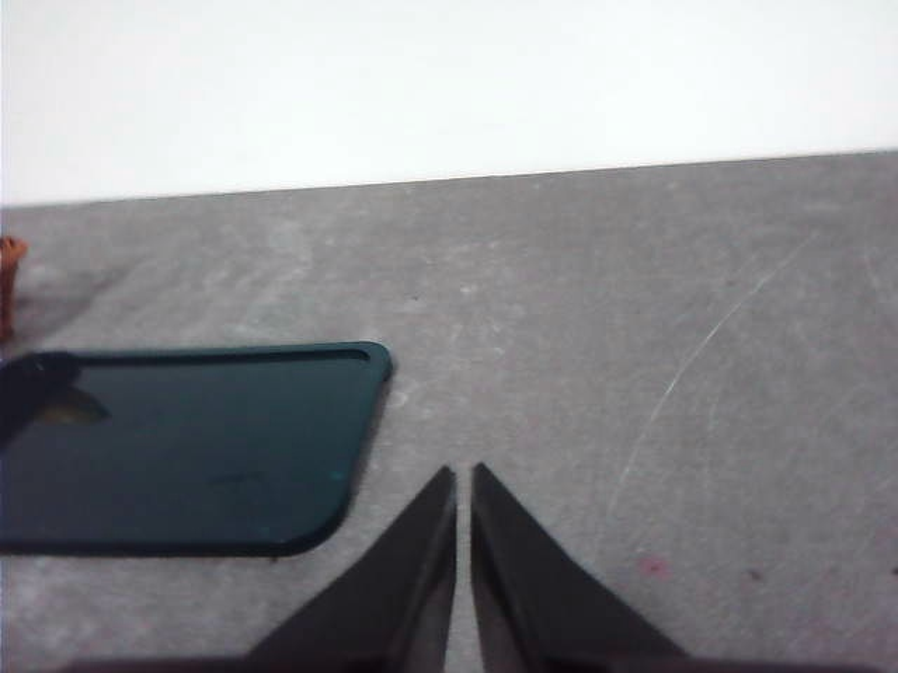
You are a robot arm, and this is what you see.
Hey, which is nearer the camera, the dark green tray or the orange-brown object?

The dark green tray

